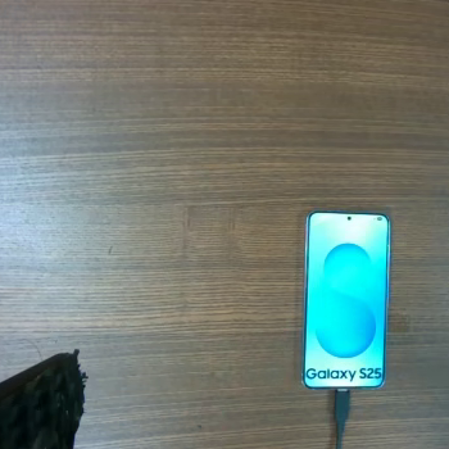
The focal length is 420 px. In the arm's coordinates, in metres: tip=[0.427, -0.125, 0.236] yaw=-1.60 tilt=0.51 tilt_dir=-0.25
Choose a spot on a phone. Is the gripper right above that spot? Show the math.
Phone: pixel (348, 236)
Where the gripper would land: (244, 285)
Gap right in the image ≈ 0.085 m
Gap up in the image ≈ 0.041 m
Image right, in the arm's axes = (cos(yaw), sin(yaw)) = (cos(-1.60), sin(-1.60)) = (-0.029, -1.000)
Image up, in the arm's axes = (-sin(yaw), cos(yaw)) = (1.000, -0.029)
Move = gap right · image right + gap up · image up = 0.085 · (-0.029, -1.000) + 0.041 · (1.000, -0.029) = (0.039, -0.086) m
Goal = tip + move = (0.427, -0.125) + (0.039, -0.086) = (0.466, -0.211) m
Distance to move = √(0.039² + (-0.086)²) = 0.094 m
Lined up (within 0.02 m)? 0.094 ≥ 0.02, so no
